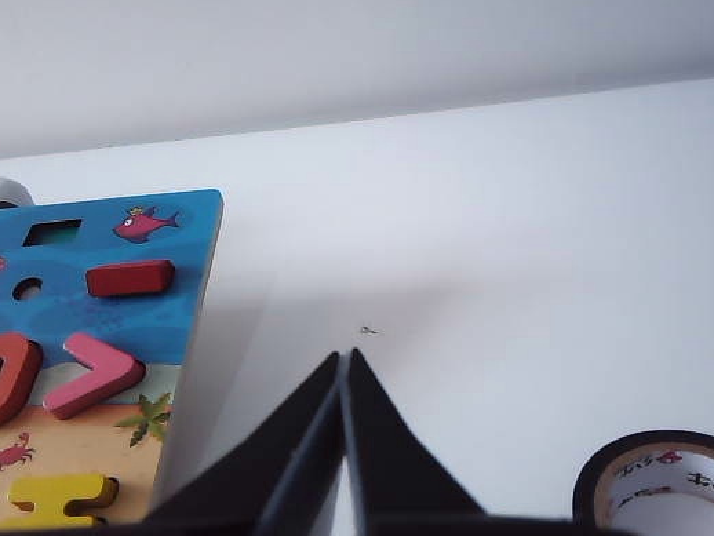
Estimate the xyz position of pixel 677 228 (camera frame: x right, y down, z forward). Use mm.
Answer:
(163, -20, 314)

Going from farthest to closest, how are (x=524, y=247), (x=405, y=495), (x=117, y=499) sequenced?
1. (x=524, y=247)
2. (x=117, y=499)
3. (x=405, y=495)

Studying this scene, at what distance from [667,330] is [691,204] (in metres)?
0.109

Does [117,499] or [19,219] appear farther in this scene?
[19,219]

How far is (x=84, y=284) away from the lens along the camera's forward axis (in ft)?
0.882

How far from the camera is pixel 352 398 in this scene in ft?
0.319

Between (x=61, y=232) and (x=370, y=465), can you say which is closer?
(x=370, y=465)

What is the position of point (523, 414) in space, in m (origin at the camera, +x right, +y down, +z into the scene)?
(0.061, 0.054, 0.230)

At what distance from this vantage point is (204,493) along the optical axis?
0.234 ft

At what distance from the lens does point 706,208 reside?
32.5 cm

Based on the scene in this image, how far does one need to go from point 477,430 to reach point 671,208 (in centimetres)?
18.6

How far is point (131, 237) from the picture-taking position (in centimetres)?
28.1

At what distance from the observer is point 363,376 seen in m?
0.107

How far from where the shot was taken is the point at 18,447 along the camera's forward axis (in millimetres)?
226

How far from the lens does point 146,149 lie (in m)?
0.548

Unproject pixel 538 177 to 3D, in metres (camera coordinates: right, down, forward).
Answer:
(0.113, -0.057, 0.386)

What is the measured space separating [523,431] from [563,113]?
0.311 metres

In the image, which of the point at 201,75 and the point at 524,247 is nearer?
the point at 524,247

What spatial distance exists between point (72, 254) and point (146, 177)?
0.223 m

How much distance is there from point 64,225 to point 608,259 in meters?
0.258

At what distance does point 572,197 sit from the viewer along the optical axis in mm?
358

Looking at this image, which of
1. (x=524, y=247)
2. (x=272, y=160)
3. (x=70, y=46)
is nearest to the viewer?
(x=524, y=247)

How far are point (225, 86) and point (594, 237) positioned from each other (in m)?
0.351
